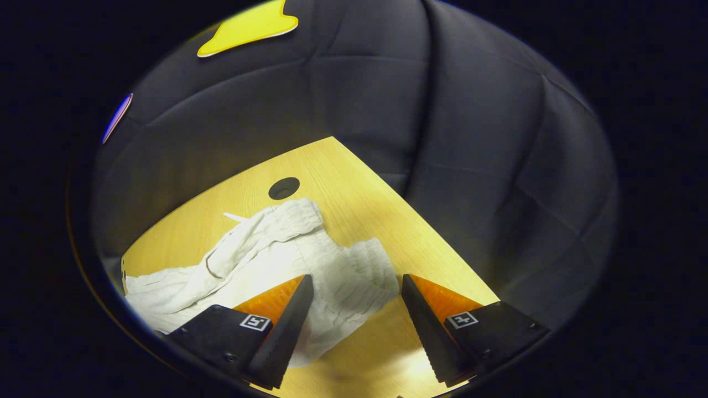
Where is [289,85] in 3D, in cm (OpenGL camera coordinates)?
(-14.0, 28.2, -27.6)

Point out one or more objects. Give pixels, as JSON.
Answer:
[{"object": "thin drawstring", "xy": [234, 217]}, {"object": "crumpled elastic waist", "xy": [332, 260]}]

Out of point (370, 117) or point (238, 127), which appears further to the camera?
point (370, 117)

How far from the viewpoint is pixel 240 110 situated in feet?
0.844

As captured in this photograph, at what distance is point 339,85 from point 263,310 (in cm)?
46.7

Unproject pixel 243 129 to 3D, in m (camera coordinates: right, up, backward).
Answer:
(-0.242, 0.182, -0.294)

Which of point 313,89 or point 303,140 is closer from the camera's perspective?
point 313,89

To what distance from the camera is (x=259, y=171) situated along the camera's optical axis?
1.212 feet

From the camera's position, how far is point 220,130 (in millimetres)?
261

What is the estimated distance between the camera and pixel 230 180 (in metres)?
0.365

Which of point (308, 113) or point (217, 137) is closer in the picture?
point (217, 137)

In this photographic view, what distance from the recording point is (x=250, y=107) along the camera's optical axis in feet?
0.875

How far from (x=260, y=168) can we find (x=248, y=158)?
0.044m

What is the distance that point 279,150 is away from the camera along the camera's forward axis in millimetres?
398

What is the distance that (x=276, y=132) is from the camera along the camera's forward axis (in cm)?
35.6

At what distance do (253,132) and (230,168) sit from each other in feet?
0.386

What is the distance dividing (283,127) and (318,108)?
0.326 feet

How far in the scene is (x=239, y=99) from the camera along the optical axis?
9.24 inches
